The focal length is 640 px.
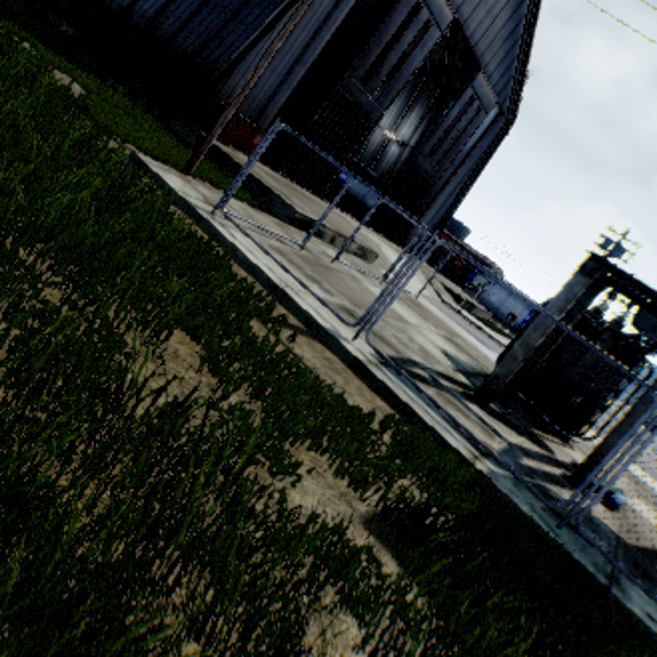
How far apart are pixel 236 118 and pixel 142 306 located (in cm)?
1628

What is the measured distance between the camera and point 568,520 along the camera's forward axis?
9087 millimetres

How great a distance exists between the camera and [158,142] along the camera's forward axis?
50.0 feet

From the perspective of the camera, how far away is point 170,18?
70.9 feet

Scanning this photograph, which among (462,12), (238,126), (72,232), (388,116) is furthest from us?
(388,116)

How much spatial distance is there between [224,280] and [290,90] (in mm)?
17377

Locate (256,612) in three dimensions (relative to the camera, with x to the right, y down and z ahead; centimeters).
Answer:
(-41, 151, 368)

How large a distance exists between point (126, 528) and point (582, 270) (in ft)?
37.1

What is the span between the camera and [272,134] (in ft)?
37.5

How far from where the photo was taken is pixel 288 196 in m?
20.0

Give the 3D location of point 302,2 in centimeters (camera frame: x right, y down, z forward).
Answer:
(-55, -710, 1317)

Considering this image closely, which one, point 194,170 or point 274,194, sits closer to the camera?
point 194,170

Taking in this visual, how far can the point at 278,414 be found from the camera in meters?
6.01

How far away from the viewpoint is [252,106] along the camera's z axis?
2308 centimetres

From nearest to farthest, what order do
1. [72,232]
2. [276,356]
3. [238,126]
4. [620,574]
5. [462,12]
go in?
[72,232], [276,356], [620,574], [238,126], [462,12]

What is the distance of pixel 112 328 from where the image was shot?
208 inches

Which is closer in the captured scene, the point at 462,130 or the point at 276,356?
the point at 276,356

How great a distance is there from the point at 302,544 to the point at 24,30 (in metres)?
17.9

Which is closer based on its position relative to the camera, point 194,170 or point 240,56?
point 194,170

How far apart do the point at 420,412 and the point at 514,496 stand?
5.09ft

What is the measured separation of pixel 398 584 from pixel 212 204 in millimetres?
9430

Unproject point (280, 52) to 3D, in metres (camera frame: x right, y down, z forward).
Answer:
(-1.74, -10.07, 22.22)

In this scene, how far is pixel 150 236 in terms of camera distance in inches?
291
